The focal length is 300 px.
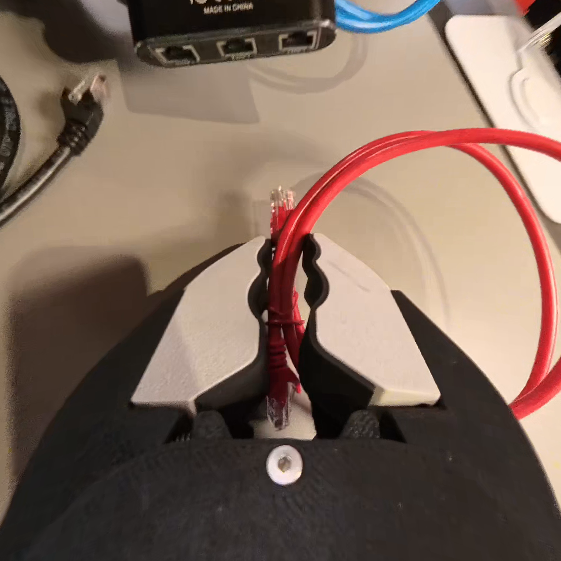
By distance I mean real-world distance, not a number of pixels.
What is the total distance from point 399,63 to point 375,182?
0.124 meters

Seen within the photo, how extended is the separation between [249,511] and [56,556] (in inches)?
1.03

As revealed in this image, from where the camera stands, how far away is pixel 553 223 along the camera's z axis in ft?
0.860

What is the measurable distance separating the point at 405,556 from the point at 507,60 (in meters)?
0.427

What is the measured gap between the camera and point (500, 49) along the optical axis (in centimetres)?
28.6

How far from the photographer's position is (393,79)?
0.735ft

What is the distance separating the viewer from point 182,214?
148 mm

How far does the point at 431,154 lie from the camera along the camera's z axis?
22.3cm

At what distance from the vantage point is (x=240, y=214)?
0.159m

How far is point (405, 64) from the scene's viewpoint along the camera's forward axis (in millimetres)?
233

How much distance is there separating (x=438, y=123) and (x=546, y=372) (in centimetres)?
19.7

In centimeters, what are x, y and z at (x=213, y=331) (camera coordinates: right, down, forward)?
(-1.8, 1.3, 8.2)

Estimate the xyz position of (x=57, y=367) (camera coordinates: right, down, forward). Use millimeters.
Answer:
(-86, 32, 121)

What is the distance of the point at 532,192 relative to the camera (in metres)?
0.257

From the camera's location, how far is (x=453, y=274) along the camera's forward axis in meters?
0.205

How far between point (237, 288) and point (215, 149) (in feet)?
0.333

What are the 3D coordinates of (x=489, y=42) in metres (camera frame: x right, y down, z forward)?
(0.215, -0.248, 0.281)

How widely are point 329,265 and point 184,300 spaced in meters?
0.049
